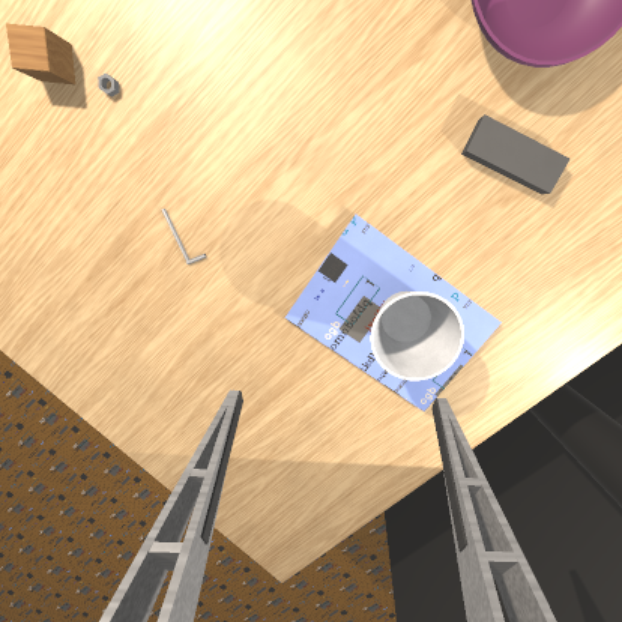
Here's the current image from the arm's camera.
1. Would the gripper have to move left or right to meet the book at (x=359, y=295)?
Right.
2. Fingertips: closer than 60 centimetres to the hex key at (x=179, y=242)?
Yes.
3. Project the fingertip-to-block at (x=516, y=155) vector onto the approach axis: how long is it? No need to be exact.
Roughly 32 centimetres.
